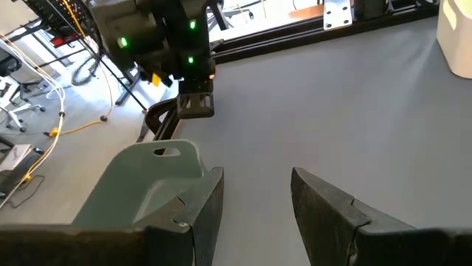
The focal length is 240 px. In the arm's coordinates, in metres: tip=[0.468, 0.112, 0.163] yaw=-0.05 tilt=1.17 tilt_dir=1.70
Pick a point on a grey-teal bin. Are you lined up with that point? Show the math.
Grey-teal bin: pixel (147, 184)
Where the gripper would land if lowered straight down: below the image
Error right in the image: about -0.217 m
Error up in the image: about 0.136 m
Image right, in the arm's axes = (cos(yaw), sin(yaw)) = (cos(-0.05), sin(-0.05)) = (0.999, -0.050)
Image up, in the arm's axes = (-sin(yaw), cos(yaw)) = (0.050, 0.999)
Move = error right * image right + error up * image up = -0.217 * (0.999, -0.050) + 0.136 * (0.050, 0.999) = (-0.210, 0.147) m
Goal = tip + move = (0.468, 0.112) + (-0.210, 0.147) = (0.258, 0.259) m
Distance to move = sqrt((-0.210)^2 + 0.147^2) = 0.256 m
Lined up (within 0.02 m)? 0.256 >= 0.02, so no
